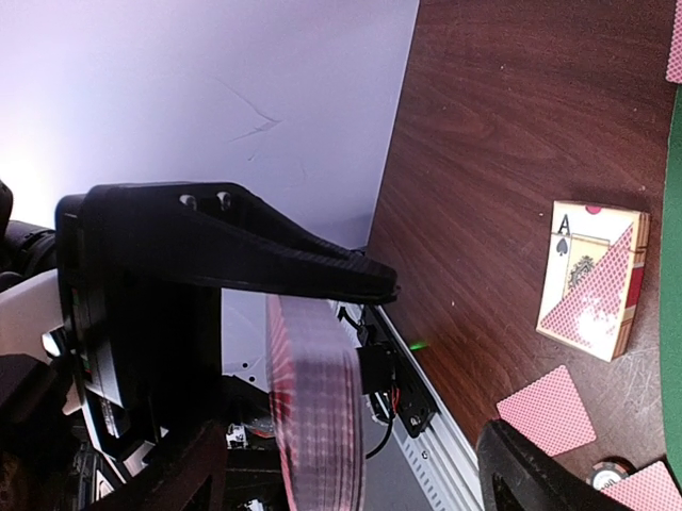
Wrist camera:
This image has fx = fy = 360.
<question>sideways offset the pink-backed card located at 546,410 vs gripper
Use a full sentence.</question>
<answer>For the fingers to line up with the pink-backed card located at 546,410, the hand should shift 0.153 m right.</answer>
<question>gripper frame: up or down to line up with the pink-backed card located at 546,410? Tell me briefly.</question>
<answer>You'd move down.</answer>
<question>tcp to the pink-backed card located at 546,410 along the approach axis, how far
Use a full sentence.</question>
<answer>For the fingertips to be even with the pink-backed card located at 546,410, the arm must advance 0.103 m.</answer>
